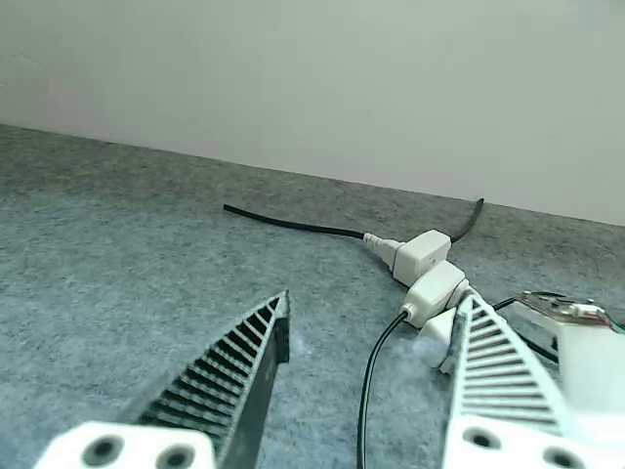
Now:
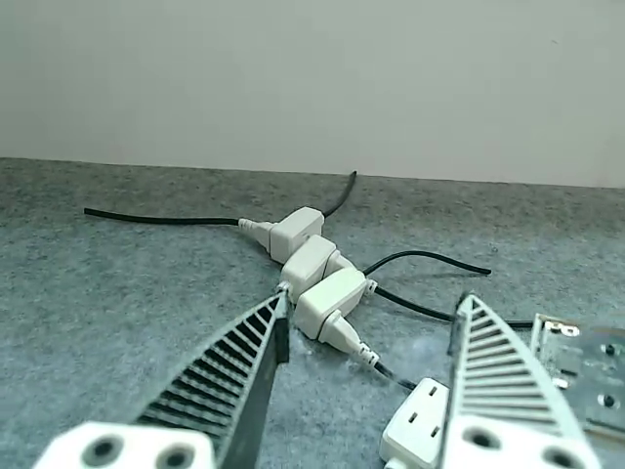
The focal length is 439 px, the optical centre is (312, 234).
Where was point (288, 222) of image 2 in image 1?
[416, 243]
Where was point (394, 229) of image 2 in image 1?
[523, 265]
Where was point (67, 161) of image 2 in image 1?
[210, 159]
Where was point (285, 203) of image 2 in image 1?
[408, 223]
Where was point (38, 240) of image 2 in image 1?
[183, 228]
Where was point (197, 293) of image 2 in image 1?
[321, 300]
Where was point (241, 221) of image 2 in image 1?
[367, 235]
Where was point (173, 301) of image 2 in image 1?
[298, 304]
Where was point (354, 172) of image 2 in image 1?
[482, 199]
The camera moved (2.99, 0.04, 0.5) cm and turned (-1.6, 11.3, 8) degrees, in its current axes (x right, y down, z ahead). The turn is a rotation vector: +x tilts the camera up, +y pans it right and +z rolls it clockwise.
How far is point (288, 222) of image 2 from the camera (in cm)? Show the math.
Same point in image 1: (416, 243)
Lens distortion: small
With the camera's turn undone = (416, 243) rotated by (1.6, -11.3, -8) degrees = (327, 222)
Disparity in x = 327 - 288 = 39 px
Pixels from centre = 327 - 312 = 15 px
Depth = (focal length × move right - pixels from centre × move ahead) / disparity = (439 × 2.99 - 15 × 0.5) / 39 = (1312.61 - 7.5) / 39 = 1305.11 / 39 = 33.5 cm
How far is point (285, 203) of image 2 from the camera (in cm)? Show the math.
Same point in image 1: (408, 223)
Lens distortion: small
With the camera's turn undone = (408, 223) rotated by (1.6, -11.3, -8) degrees = (317, 204)
Disparity in x = 317 - 285 = 32 px
Pixels from centre = 317 - 312 = 5 px
Depth = (focal length × move right - pixels from centre × move ahead) / disparity = (439 × 2.99 - 5 × 0.5) / 32 = (1312.61 - 2.5) / 32 = 1310.11 / 32 = 40.9 cm
